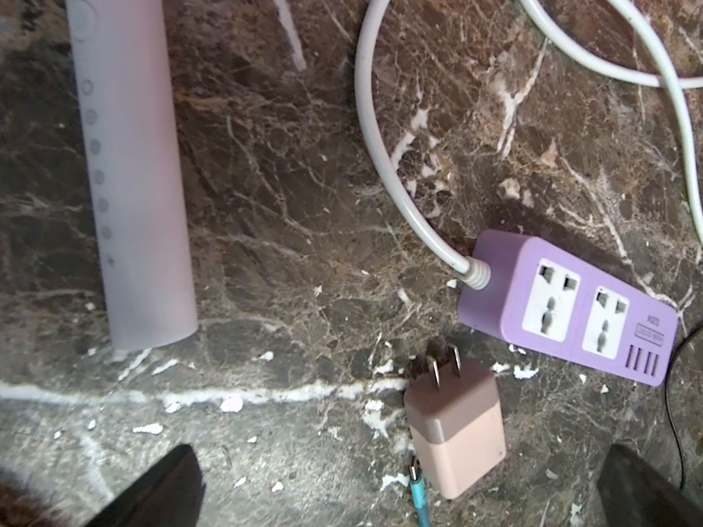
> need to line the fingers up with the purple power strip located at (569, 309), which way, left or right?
The purple power strip located at (569, 309)? right.
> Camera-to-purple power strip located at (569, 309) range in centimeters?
I'd estimate 21 cm.
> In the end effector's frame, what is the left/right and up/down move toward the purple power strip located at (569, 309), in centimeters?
You'd move 9 cm right and 4 cm down.
